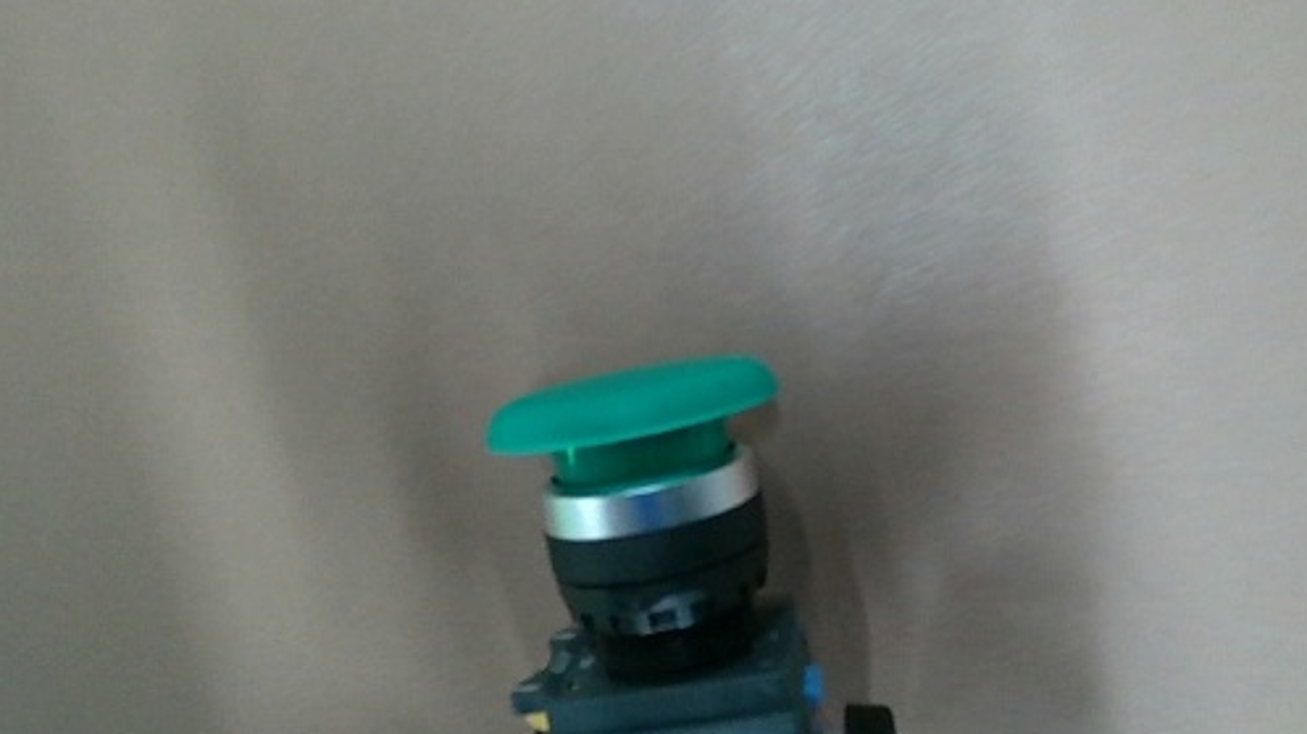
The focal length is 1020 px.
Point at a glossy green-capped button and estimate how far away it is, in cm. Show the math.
Location: (637, 424)
Edge pixels: (494, 451), (760, 404)
Size in the image = √((760 - 494)² + (451 - 404)²) = 270 px
Physical size ≈ 3.4 cm
Distance from the camera = focal length · physical size / size in the image = 1020 · 3.4 / 270 = 12.8 cm
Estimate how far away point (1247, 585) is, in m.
0.159
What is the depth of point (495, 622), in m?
0.164
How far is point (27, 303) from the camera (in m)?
0.163
